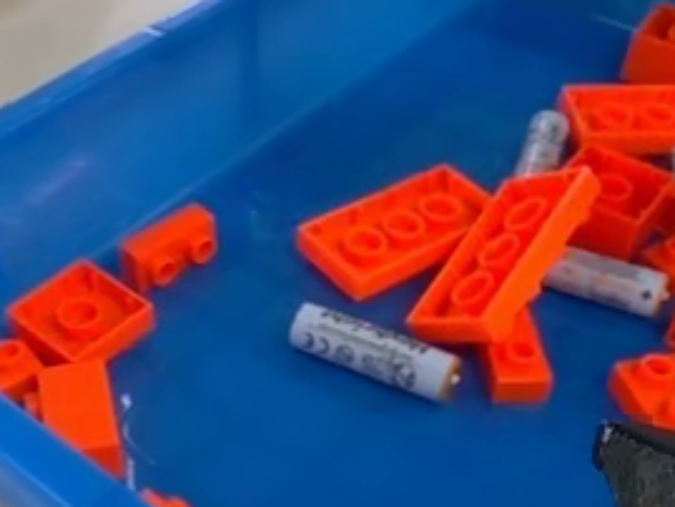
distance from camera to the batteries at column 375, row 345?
About 25.7 centimetres from the camera.
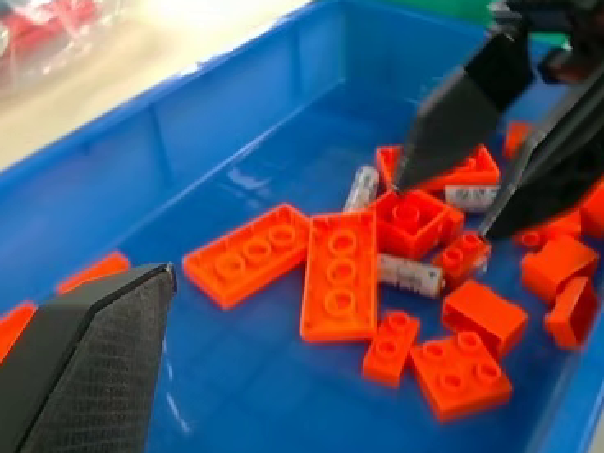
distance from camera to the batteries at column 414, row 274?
About 26.4 centimetres from the camera.
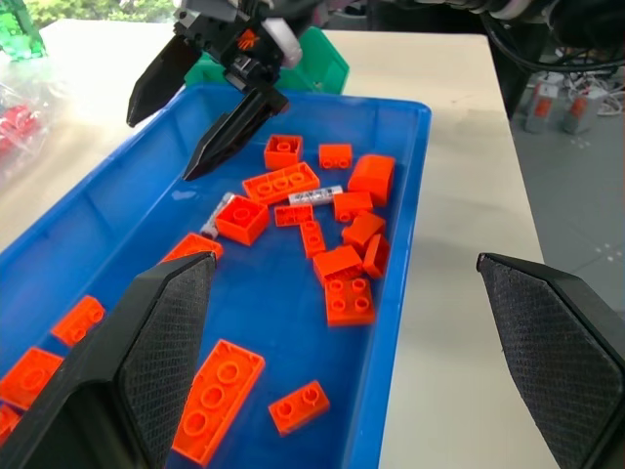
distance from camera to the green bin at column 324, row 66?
About 43.7 centimetres from the camera.
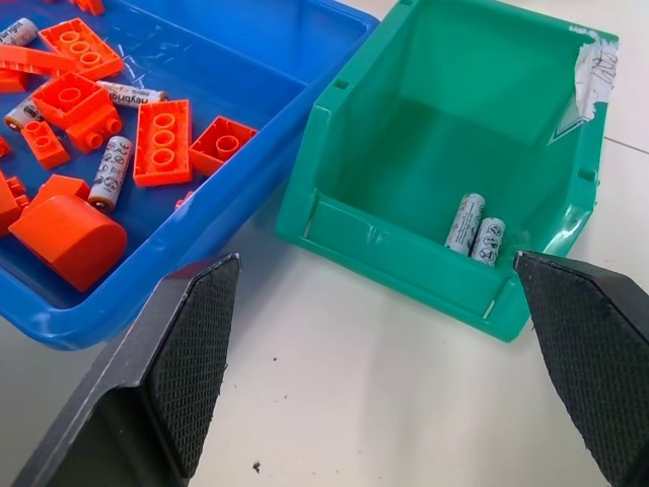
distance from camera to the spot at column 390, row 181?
About 25.6 centimetres from the camera.
